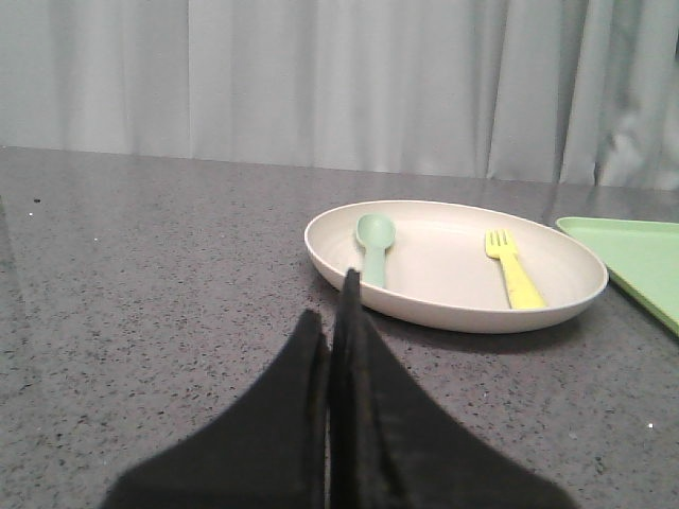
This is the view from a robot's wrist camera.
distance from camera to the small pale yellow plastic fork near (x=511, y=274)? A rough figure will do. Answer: 40 centimetres
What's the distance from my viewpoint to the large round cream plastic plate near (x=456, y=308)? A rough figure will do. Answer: 30 centimetres
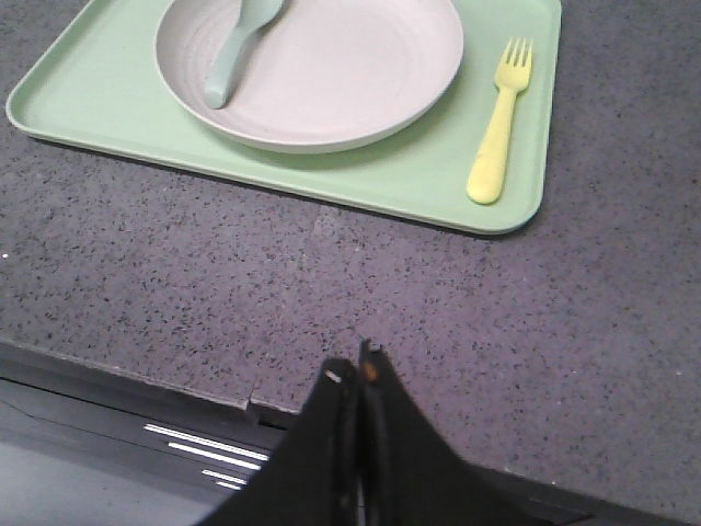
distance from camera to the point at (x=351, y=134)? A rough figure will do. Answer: 38 centimetres
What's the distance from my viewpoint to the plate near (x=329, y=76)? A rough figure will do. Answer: 41 centimetres
